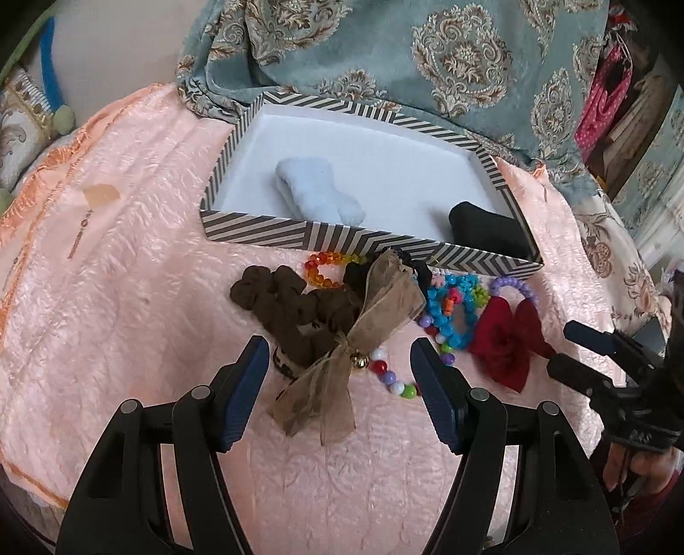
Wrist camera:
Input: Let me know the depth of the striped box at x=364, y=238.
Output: about 7.5 in
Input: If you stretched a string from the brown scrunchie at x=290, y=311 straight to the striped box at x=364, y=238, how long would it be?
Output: about 3.0 in
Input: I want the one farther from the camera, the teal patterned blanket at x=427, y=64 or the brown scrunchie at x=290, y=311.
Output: the teal patterned blanket
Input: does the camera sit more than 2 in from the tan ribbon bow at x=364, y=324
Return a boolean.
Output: true
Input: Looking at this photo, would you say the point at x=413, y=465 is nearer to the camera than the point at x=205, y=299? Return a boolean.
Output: true
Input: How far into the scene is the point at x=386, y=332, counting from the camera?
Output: about 5.8 in
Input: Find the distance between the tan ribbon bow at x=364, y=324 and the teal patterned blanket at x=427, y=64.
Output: about 17.1 in
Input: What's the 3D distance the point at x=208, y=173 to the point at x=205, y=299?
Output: about 5.6 in
